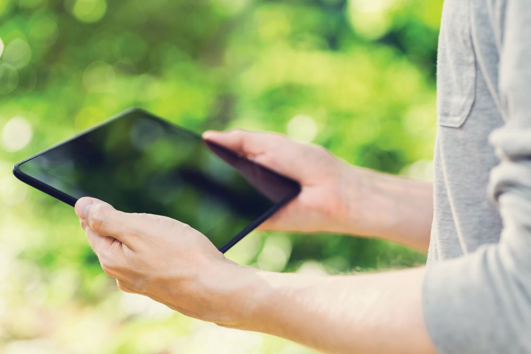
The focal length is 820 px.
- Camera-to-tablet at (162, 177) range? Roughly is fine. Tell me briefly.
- Roughly 763 mm.
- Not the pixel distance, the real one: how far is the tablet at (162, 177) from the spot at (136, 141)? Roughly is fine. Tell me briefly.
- Looks like 50 mm.
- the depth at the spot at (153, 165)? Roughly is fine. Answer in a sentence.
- It's about 778 mm away.
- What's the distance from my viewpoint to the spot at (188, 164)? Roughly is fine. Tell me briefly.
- Roughly 791 mm.
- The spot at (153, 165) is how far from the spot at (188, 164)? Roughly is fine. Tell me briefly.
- Somewhere around 35 mm.
